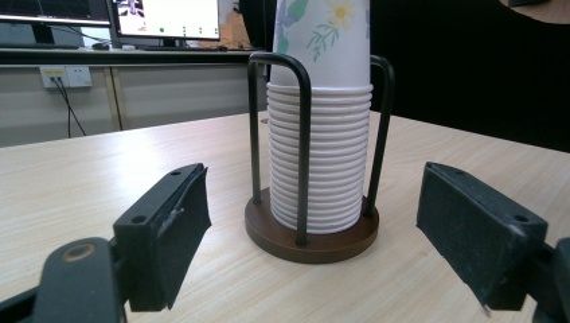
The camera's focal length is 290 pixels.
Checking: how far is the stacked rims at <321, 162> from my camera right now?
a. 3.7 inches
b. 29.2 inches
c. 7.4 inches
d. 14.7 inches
c
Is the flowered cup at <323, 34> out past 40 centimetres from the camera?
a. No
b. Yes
a
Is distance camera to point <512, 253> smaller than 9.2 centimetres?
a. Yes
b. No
a
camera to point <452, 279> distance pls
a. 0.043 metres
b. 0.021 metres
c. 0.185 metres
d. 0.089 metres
c
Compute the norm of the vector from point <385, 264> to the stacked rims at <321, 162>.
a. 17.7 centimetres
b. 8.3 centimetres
b
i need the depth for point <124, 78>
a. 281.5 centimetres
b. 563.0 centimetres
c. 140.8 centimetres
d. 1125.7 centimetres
c
